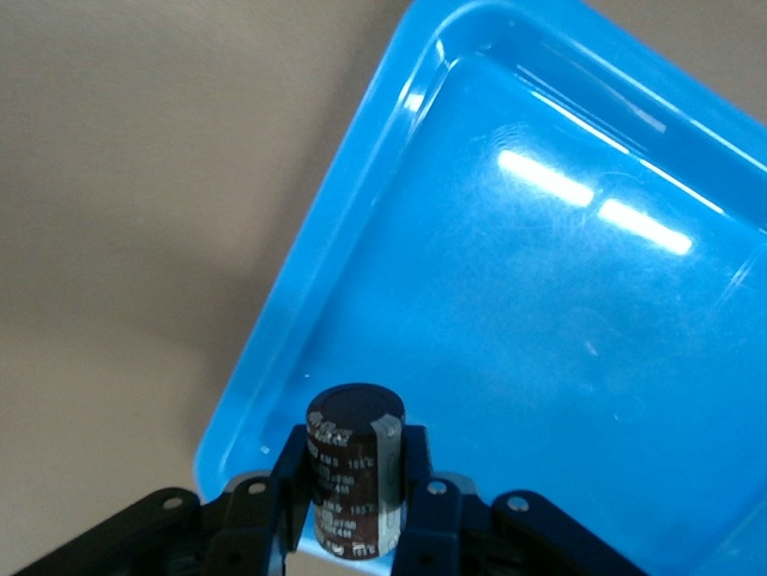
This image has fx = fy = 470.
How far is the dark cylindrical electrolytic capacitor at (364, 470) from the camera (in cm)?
13.9
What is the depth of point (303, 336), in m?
0.22
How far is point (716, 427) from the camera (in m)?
0.25
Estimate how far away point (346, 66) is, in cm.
18.8
